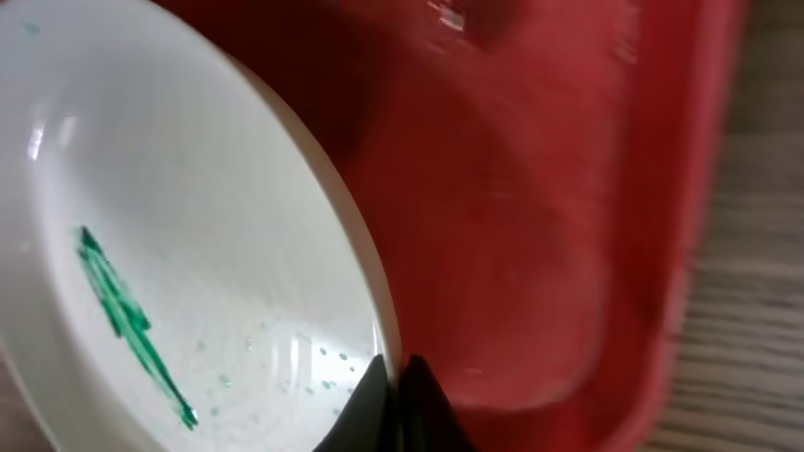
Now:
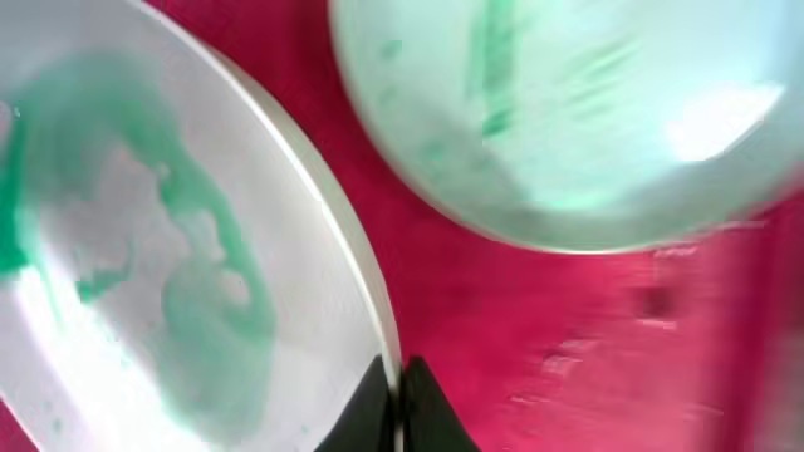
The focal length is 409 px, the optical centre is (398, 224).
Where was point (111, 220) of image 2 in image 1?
out of view
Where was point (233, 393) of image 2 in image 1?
out of view
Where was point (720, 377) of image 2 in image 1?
[599, 129]
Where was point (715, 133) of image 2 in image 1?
out of view
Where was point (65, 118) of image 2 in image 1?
out of view
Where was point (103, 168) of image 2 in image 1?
out of view
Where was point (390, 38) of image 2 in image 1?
out of view
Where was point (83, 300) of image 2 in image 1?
out of view
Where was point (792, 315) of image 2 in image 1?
out of view
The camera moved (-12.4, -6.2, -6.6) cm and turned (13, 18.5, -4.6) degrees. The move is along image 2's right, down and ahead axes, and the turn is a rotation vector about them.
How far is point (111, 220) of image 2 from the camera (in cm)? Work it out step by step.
Same point in image 1: out of view, so can't triangulate
Depth ≈ 11.9 cm
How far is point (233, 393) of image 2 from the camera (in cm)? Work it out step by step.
Same point in image 1: out of view, so can't triangulate
Depth ≈ 11.7 cm
